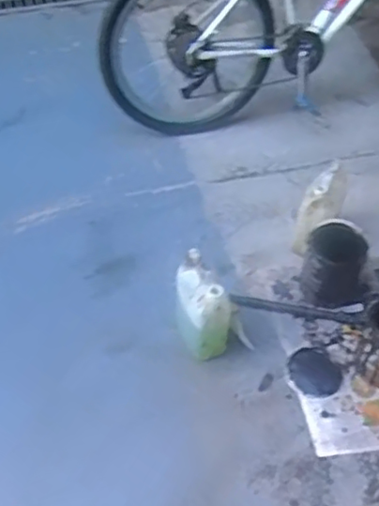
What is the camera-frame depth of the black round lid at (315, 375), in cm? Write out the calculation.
Opposite edges: (287, 372), (342, 372)
Actual size across the line of sight ≈ 15.0 cm
Size in pixels = 342 - 287 = 55 px
Focal length ≈ 630 px
Depth = focal length × actual size / size in pixels = 630 × 15.0 / 55 = 171.8 cm
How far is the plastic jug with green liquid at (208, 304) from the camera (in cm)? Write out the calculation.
Opposite edges: (197, 248), (200, 360)
Actual size across the line of sight ≈ 30.1 cm
Size in pixels = √((200 - 197)² + (360 - 248)²) = 112 px
Depth = focal length × actual size / size in pixels = 630 × 30.1 / 112 = 169.3 cm
